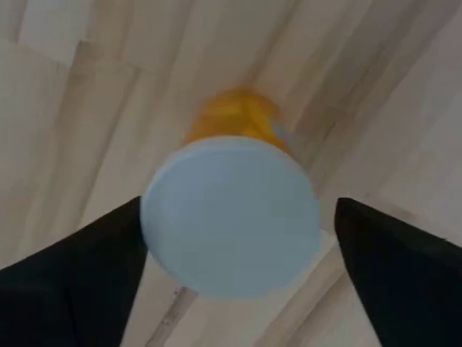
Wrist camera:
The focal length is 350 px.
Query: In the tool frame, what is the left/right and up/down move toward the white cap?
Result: left 0.3 in, up 0.7 in
